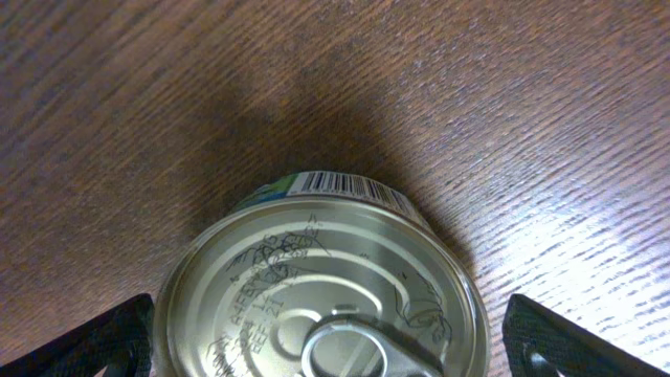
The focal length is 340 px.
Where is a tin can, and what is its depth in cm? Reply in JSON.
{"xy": [319, 288], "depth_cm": 7.3}
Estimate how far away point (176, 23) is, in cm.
9.2
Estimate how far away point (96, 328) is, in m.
0.072
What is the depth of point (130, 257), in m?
0.110
